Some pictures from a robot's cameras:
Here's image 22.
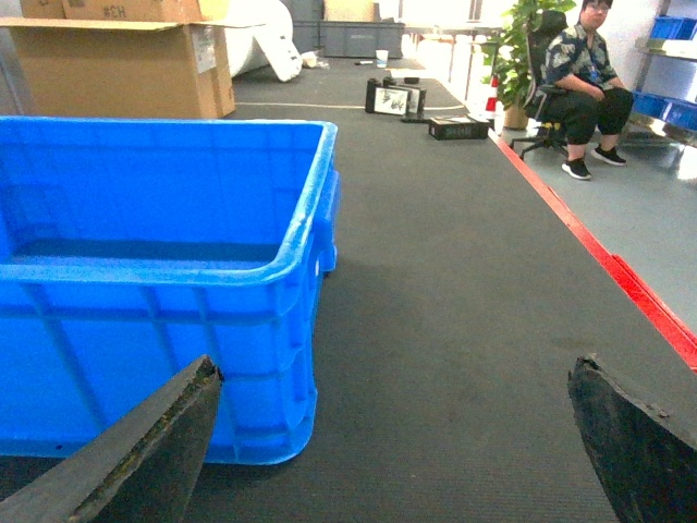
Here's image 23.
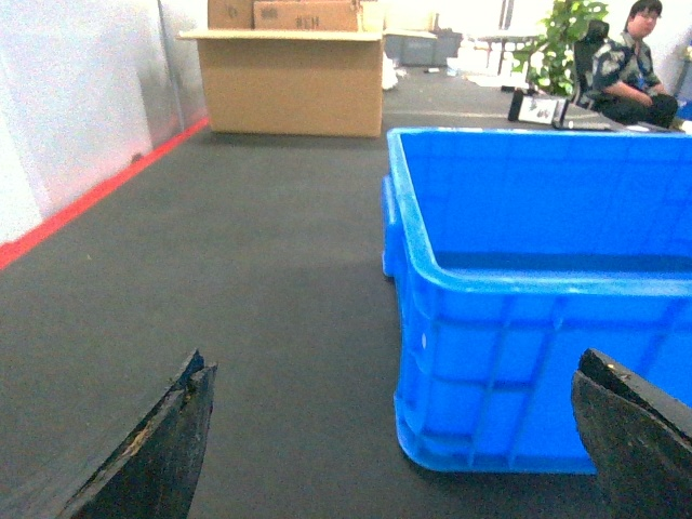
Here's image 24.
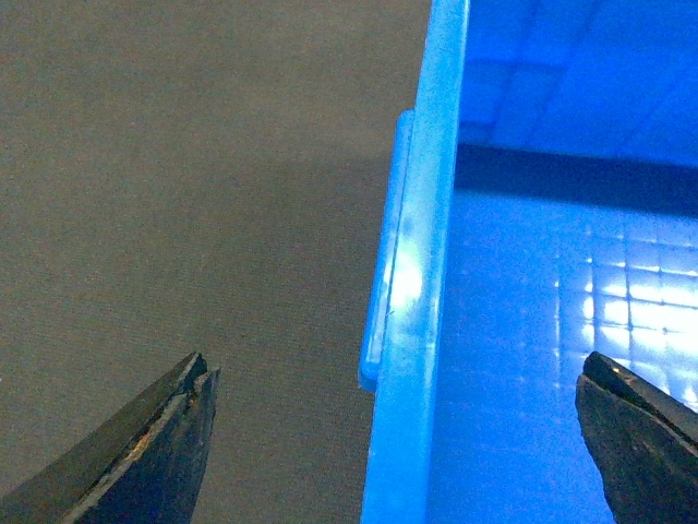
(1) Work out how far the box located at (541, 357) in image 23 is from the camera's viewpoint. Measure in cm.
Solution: Roughly 25.5 cm.
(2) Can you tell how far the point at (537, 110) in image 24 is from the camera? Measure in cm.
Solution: Roughly 28.7 cm.
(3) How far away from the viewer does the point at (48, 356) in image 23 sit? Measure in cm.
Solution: Roughly 41.7 cm.
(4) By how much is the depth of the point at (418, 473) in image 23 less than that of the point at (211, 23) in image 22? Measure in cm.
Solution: 73.6 cm.
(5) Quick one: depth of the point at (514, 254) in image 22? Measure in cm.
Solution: Roughly 60.1 cm.
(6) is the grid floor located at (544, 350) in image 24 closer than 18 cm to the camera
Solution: Nope.
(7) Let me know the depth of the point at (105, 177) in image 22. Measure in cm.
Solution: Roughly 52.4 cm.
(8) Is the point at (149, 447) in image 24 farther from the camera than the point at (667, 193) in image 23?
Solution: Nope.
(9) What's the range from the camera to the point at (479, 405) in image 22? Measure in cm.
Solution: Roughly 36.6 cm.
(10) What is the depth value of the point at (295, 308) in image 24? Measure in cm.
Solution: Roughly 30.0 cm.
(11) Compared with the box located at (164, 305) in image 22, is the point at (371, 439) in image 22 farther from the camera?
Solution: Yep.
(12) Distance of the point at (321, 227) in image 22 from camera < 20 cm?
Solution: Nope.
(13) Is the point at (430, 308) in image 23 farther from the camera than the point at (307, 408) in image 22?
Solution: Nope.
